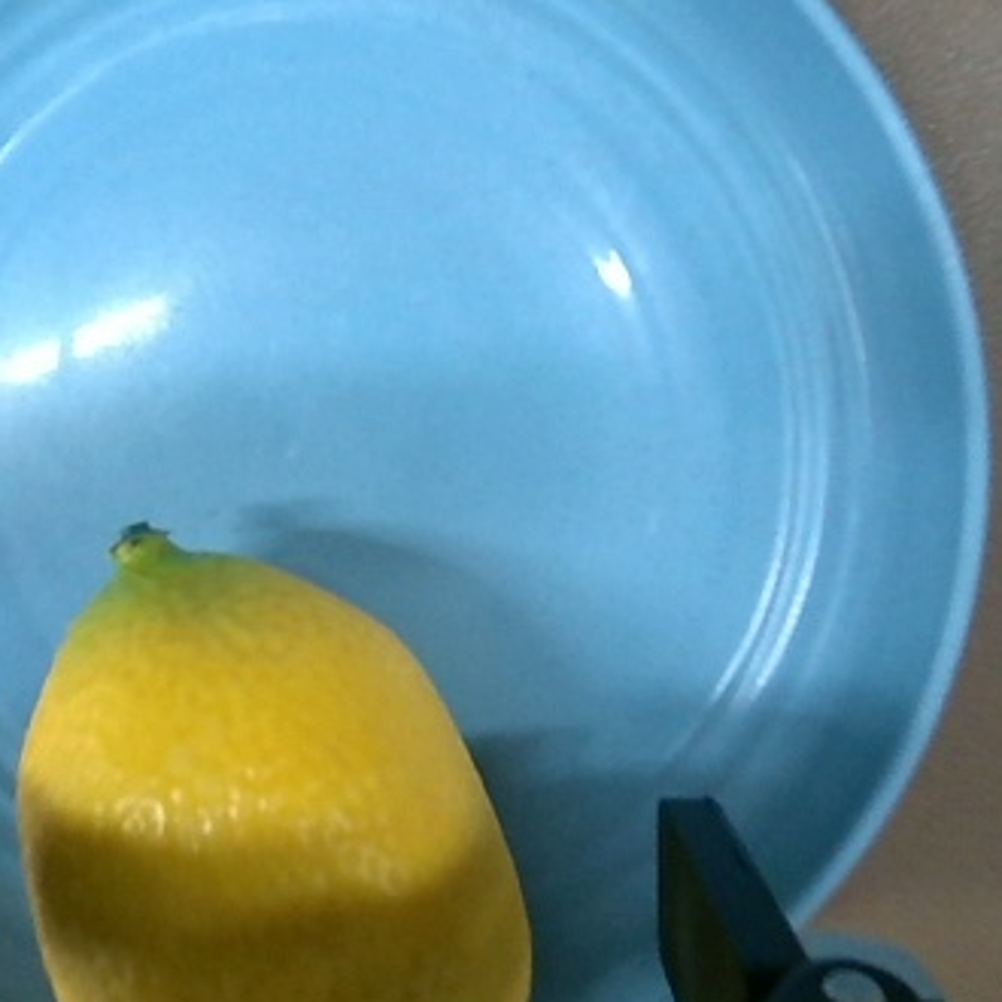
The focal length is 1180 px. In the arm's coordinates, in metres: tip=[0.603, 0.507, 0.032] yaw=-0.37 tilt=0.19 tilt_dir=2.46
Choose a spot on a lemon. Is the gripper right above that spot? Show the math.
Lemon: pixel (274, 888)
Spot straight below the gripper: (315, 818)
Error right in the image ≈ 0.002 m
Error up in the image ≈ 0.004 m
Image right, in the arm's axes = (cos(yaw), sin(yaw)) = (cos(-0.37), sin(-0.37)) = (0.932, -0.362)
Image up, in the arm's axes = (-sin(yaw), cos(yaw)) = (0.362, 0.932)
Move = error right × image right + error up × image up = 0.002 × (0.932, -0.362) + 0.004 × (0.362, 0.932) = (0.003, 0.003) m
Target = tip + move = (0.603, 0.507) + (0.003, 0.003) = (0.606, 0.510) m
Length of the move = √(0.003² + 0.003²) = 0.004 m
Lined up (within 0.02 m)? 0.004 < 0.02, so yes
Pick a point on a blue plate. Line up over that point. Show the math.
Blue plate: pixel (308, 159)
Spot straight below the gripper: (315, 818)
Error right in the image ≈ -0.006 m
Error up in the image ≈ 0.094 m
Image right, in the arm's axes = (cos(yaw), sin(yaw)) = (cos(-0.37), sin(-0.37)) = (0.932, -0.362)
Image up, in the arm's axes = (-sin(yaw), cos(yaw)) = (0.362, 0.932)
Move = error right × image right + error up × image up = -0.006 × (0.932, -0.362) + 0.094 × (0.362, 0.932) = (0.028, 0.090) m
Target = tip + move = (0.603, 0.507) + (0.028, 0.090) = (0.631, 0.597) m
Length of the move = √(0.028² + 0.090²) = 0.094 m
Lined up before the move (within 0.02 m)? 0.094 ≥ 0.02, so no
